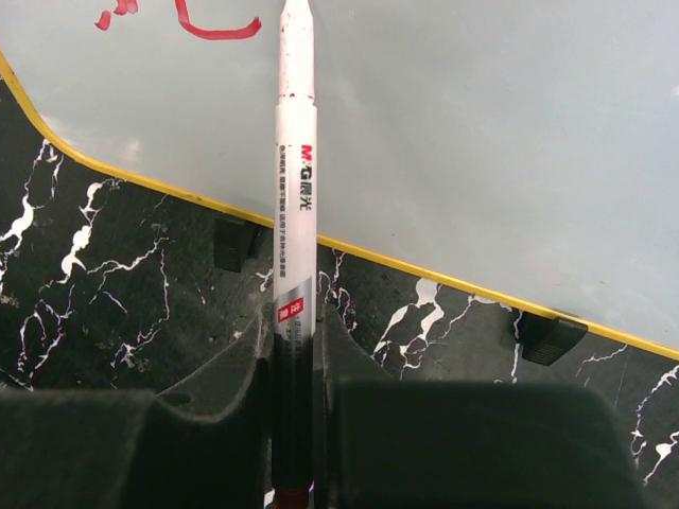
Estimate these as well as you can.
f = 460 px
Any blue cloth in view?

no

Estimate the camera's range to the point at (325, 33). I need it in m.

The point at (325, 33) lies at roughly 0.119m from the camera.

Can you tell how much farther the camera is from the point at (56, 294) than from the point at (241, 115) in m?

Relative to the point at (241, 115), the point at (56, 294) is further back by 0.087m.

is there a white red-ink marker here

yes

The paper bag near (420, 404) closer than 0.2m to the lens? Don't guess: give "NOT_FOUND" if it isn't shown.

NOT_FOUND

